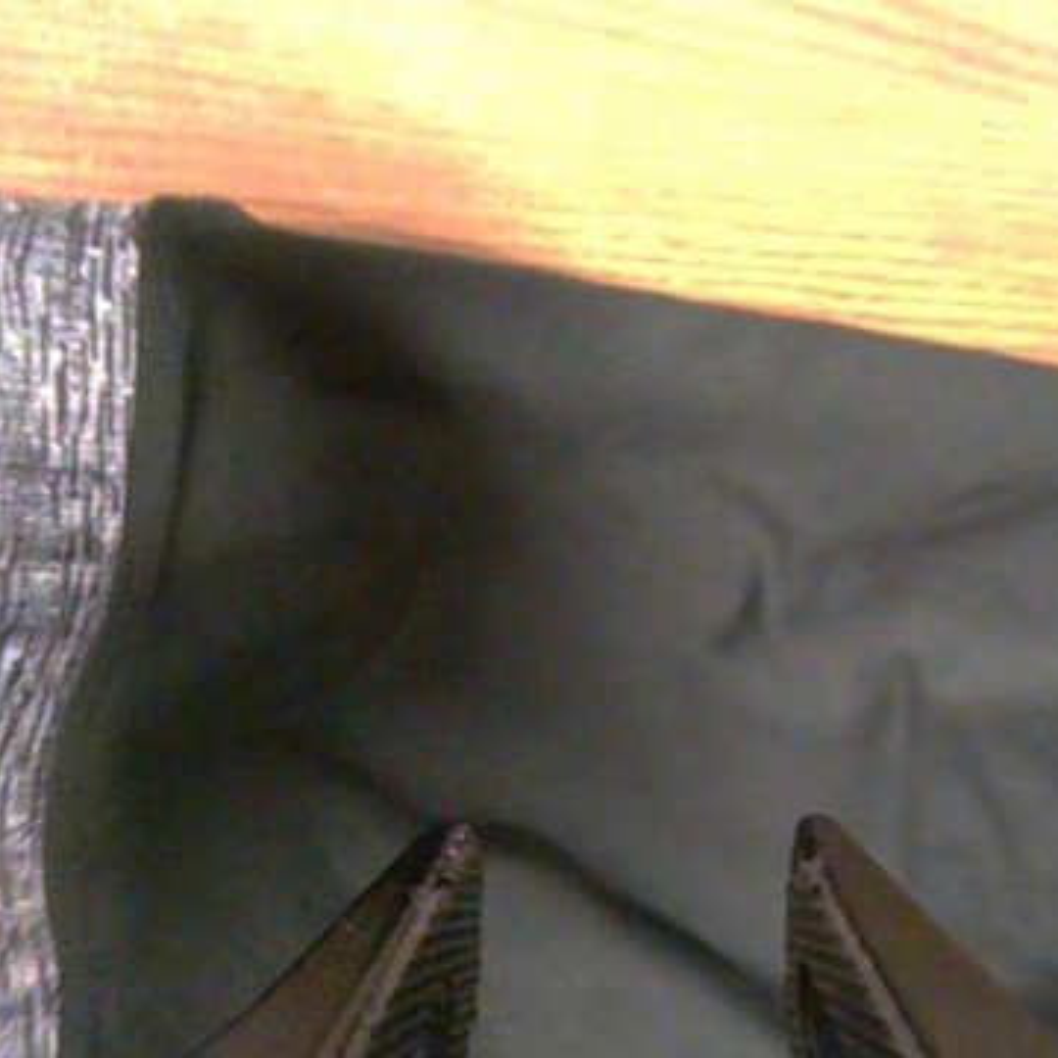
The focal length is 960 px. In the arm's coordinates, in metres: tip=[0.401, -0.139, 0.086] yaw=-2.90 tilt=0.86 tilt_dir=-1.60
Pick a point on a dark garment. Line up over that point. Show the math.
Dark garment: at (627, 574)
Going straight down, the gripper lands at: (452, 879)
Gap right in the image: about 0.033 m
Gap up in the image: about 0.064 m
Image right, in the arm's axes = (cos(yaw), sin(yaw)) = (cos(-2.90), sin(-2.90)) = (-0.971, -0.239)
Image up, in the arm's axes = (-sin(yaw), cos(yaw)) = (0.239, -0.971)
Move = gap right * image right + gap up * image up = 0.033 * (-0.971, -0.239) + 0.064 * (0.239, -0.971) = (-0.017, -0.070) m
New position = tip + move = (0.401, -0.139) + (-0.017, -0.070) = (0.384, -0.209) m
Length of the move = sqrt((-0.017)^2 + (-0.070)^2) = 0.072 m
Already lined up (within 0.02 m)? 0.072 >= 0.02, so no
